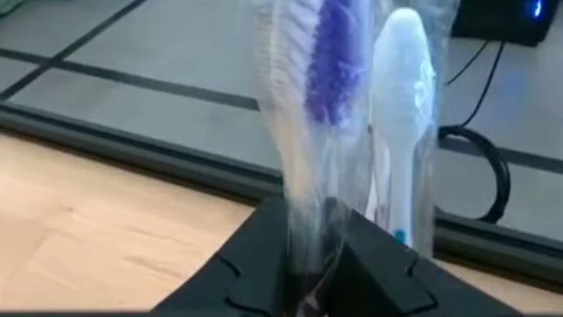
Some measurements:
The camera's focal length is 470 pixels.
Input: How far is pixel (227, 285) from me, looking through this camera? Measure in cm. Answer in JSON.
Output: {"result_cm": 6.5}
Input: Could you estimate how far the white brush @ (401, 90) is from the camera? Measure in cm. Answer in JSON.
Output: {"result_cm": 11.2}
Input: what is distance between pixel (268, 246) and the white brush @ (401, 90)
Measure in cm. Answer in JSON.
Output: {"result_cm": 5.5}
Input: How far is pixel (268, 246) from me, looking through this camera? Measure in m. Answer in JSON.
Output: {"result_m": 0.079}
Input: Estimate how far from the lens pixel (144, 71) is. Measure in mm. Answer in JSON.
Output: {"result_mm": 2024}
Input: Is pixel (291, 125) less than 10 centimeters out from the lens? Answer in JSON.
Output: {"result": true}
